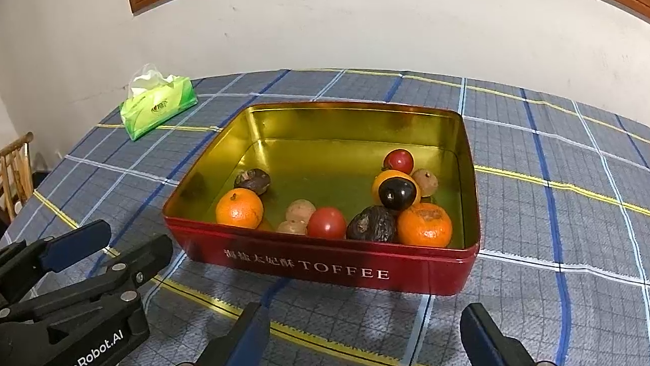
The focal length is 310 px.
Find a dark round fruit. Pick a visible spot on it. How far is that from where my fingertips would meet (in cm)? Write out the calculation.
Where the fingertips would meet: at (367, 310), depth: about 12.9 cm
Dark round fruit: at (398, 194), depth: about 21.6 cm
Forward = object depth - fingertip depth = 21.6 - 12.9 = 8.7 cm
Right of the fingertips: about 2.2 cm
Down from the fingertips: about -5.8 cm
Straight-line distance = sqrt(forward^2 + right^2 + down^2) = sqrt(8.7^2 + 2.2^2 + (-5.8)^2) = 10.7 cm
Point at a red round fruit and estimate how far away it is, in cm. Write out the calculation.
Location: (329, 223)
Opposite edges: (308, 220), (346, 224)
Apparent size = sqrt((346 - 308)^2 + (224 - 220)^2) = 38 px
Physical size: about 2.9 cm
Depth = focal length * physical size / apparent size = 310 * 2.9 / 38 = 23.7 cm
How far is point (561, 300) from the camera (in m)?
0.197
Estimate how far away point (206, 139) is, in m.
0.362
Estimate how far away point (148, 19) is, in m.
0.567
